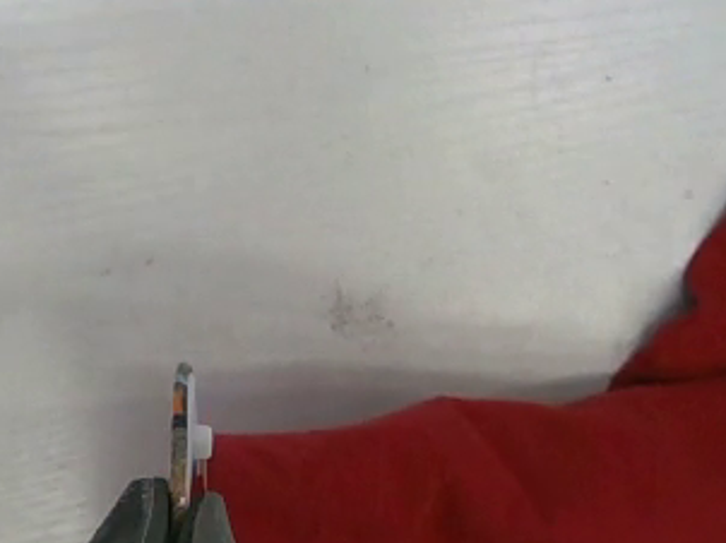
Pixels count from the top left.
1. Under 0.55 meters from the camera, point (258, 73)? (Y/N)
Y
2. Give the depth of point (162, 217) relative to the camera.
around 0.241 meters
